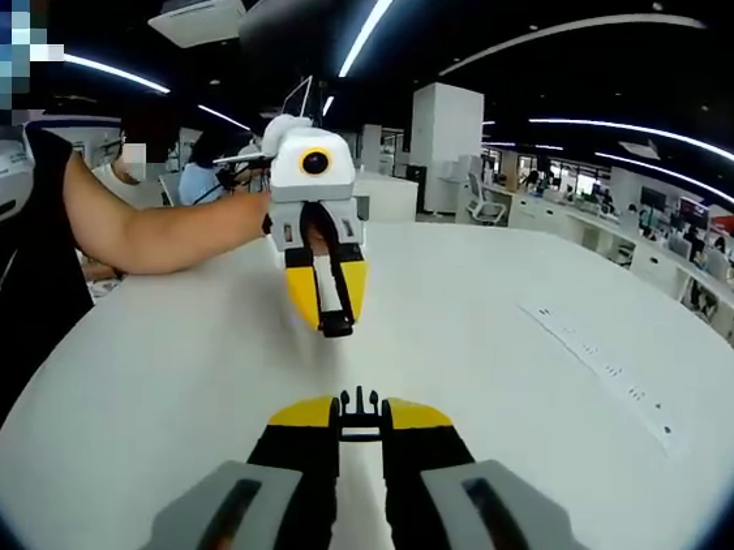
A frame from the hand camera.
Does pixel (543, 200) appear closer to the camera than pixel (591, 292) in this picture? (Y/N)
N
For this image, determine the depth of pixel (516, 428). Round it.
15 centimeters
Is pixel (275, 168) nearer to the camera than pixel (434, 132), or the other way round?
Pixel (275, 168)
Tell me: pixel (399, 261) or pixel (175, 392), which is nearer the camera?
Pixel (175, 392)
